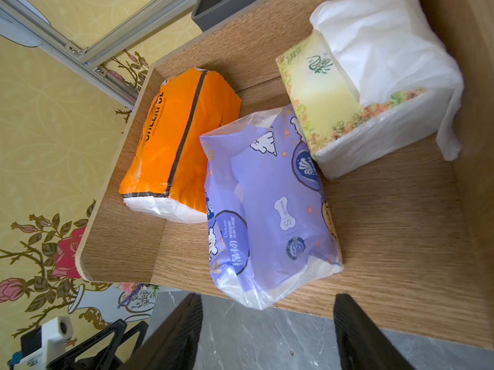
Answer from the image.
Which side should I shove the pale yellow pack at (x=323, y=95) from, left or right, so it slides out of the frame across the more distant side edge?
right
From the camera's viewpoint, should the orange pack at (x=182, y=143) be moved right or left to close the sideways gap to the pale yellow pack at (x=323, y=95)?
right
